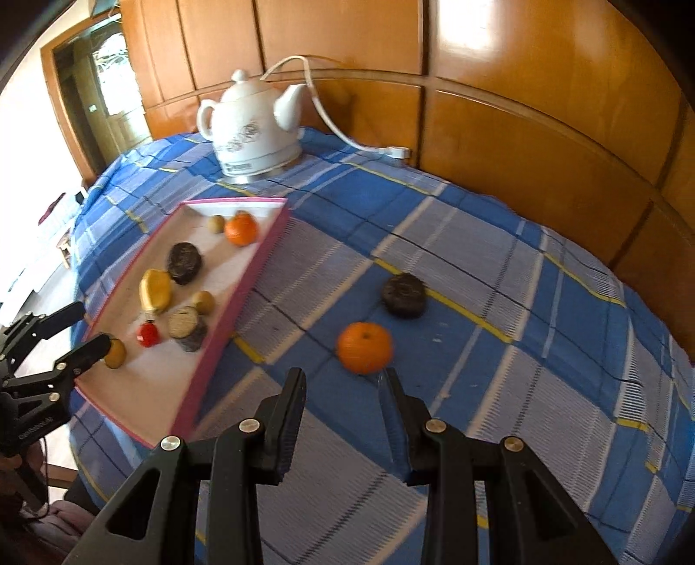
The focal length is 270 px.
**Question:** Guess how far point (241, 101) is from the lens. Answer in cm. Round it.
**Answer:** 30 centimeters

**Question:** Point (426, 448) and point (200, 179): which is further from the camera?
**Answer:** point (200, 179)

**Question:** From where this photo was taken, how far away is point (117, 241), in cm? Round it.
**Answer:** 33 centimeters

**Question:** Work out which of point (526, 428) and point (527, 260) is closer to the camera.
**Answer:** point (526, 428)

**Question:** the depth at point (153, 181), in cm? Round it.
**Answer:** 49 centimeters

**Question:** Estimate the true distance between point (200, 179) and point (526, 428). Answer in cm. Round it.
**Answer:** 62 centimeters

